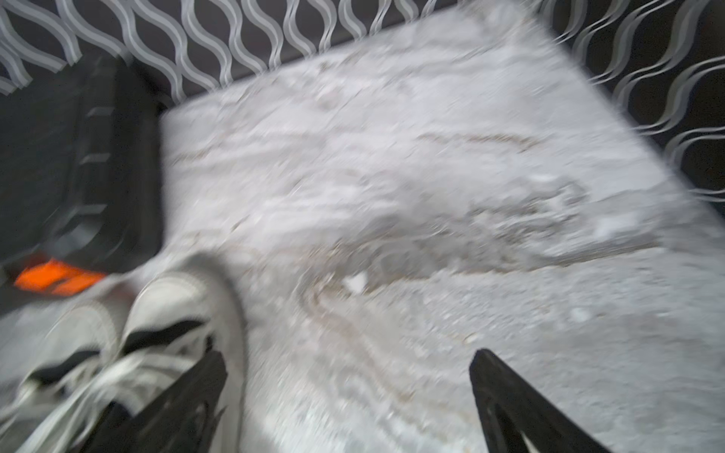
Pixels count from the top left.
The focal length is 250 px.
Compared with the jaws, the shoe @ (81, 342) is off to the left.
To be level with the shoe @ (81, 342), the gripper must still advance 9 centimeters.
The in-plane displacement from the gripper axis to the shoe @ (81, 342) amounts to 23 centimeters to the left and 10 centimeters down.
